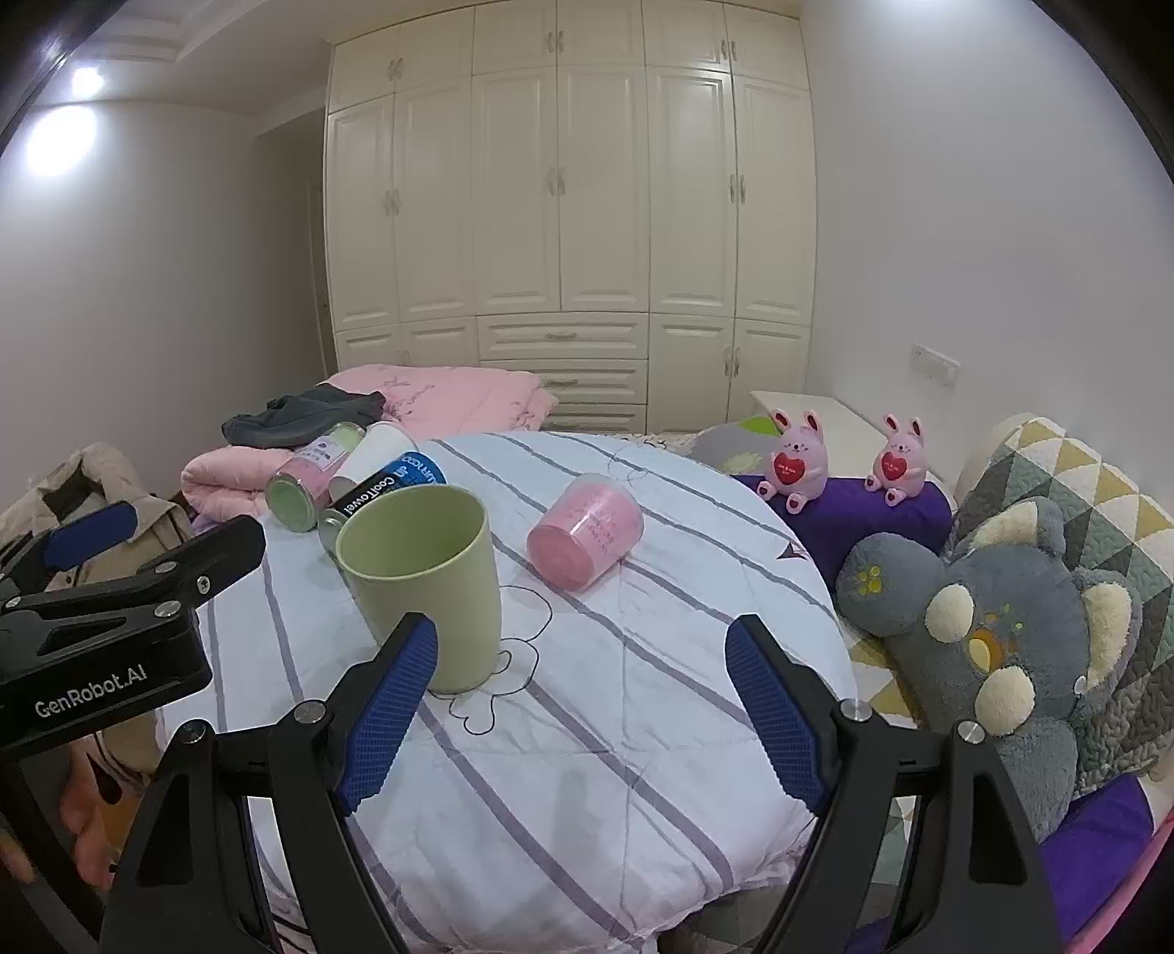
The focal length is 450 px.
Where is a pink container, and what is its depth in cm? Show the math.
Pixel: (593, 525)
Endpoints: (541, 575), (626, 490)
Size in the image = √((626 − 541)² + (575 − 490)²) = 120 px
Actual size ≈ 8.7 cm
Distance from the camera = focal length × actual size ÷ size in the image = 450 × 8.7 ÷ 120 = 32.6 cm
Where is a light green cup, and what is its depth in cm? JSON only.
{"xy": [417, 551], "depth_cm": 24.9}
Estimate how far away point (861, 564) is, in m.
0.662
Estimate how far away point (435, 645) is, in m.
0.114
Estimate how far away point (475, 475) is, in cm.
48.4
